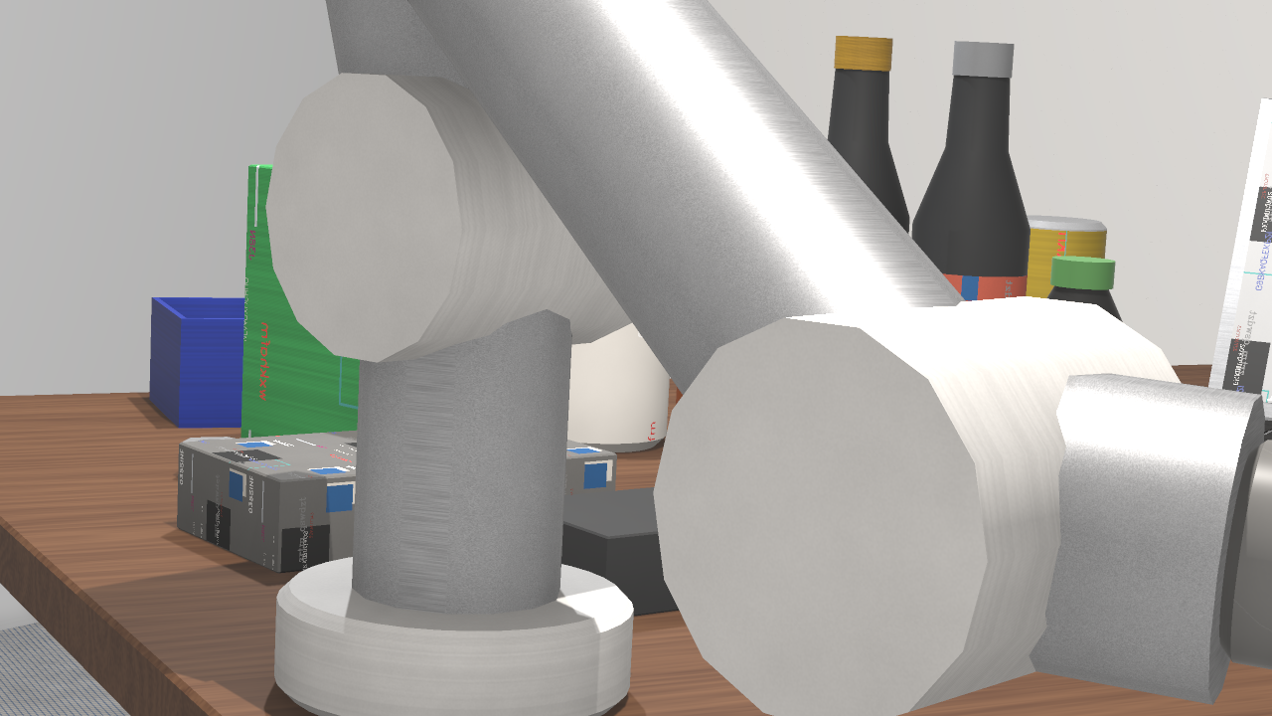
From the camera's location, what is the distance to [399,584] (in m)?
0.748

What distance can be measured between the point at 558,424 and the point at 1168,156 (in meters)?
3.146

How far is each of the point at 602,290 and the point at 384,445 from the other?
88 mm

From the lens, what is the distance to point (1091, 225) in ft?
4.857

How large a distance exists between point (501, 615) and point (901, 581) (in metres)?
0.277

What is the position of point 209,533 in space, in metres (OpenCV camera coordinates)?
(-0.183, 0.075, 0.985)

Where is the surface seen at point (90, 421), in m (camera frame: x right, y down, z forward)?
(-0.301, 0.035, 1.268)

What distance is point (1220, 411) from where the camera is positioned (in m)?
0.506

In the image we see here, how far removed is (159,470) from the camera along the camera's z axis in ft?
3.734

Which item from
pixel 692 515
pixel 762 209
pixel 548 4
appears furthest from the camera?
pixel 548 4

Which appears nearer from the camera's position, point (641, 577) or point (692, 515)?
point (692, 515)

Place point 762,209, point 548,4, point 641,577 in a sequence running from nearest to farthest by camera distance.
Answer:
point 762,209, point 548,4, point 641,577

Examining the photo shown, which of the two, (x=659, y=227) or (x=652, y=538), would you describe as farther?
(x=652, y=538)

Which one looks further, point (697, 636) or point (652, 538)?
point (652, 538)

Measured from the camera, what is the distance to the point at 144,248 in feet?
12.810

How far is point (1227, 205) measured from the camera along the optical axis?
3.704m

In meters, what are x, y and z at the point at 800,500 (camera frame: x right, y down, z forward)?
(0.036, 0.032, 0.509)

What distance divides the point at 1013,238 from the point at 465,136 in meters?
0.505

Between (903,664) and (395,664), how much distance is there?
0.268 metres

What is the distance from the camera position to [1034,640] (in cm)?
51.1

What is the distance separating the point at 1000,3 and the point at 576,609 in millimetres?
3283

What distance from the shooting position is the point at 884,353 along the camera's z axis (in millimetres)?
491

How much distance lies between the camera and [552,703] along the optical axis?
736 millimetres
